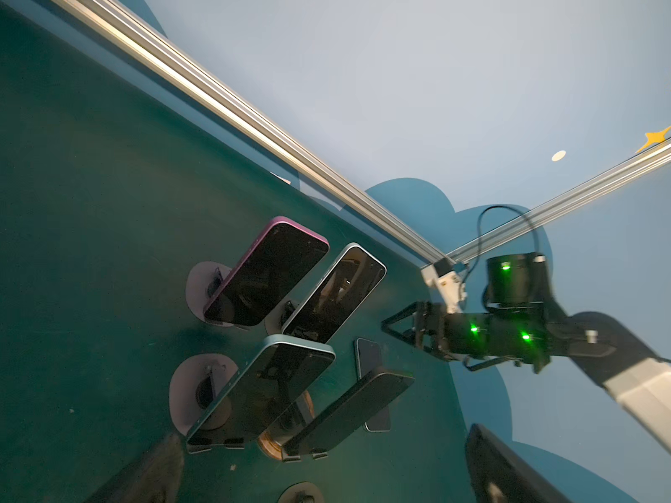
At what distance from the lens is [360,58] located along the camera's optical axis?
1.417ft

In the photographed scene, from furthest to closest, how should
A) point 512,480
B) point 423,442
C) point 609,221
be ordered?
point 609,221 → point 423,442 → point 512,480

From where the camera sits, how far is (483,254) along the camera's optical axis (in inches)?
33.25

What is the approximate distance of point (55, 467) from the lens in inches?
7.43

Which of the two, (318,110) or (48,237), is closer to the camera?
(48,237)

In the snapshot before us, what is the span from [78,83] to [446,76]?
0.498 m

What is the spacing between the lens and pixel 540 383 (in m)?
0.650

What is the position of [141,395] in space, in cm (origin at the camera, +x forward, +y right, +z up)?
(24.8, -18.5, -12.8)

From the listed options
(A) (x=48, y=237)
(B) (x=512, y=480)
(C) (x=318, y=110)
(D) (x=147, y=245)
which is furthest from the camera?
(C) (x=318, y=110)

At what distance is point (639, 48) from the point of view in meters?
0.475

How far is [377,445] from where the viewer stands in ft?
1.450

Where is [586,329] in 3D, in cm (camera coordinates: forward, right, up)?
(31.3, 27.3, -8.1)

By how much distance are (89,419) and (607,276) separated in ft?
3.021

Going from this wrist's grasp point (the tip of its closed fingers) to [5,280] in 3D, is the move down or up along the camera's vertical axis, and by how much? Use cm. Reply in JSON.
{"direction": "up", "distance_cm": 3.8}

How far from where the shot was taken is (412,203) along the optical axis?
0.694 m

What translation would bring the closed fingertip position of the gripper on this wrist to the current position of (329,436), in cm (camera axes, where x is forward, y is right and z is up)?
(19.1, -0.2, -12.2)

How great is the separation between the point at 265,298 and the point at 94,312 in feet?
0.519

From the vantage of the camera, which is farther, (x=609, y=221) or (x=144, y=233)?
(x=609, y=221)

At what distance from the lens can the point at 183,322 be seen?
0.308 m

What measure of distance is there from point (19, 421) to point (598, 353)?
1.725 feet

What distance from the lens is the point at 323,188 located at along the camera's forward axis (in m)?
0.609

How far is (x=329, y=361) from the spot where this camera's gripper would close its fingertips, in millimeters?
142

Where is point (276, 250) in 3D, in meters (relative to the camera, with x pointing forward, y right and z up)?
(0.261, -0.056, -0.001)

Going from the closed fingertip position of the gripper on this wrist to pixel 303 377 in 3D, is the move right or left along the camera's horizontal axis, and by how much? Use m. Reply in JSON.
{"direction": "left", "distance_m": 0.022}

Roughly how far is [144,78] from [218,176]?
14.9 cm

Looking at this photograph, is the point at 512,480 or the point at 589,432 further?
the point at 589,432

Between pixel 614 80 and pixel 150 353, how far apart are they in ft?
2.533
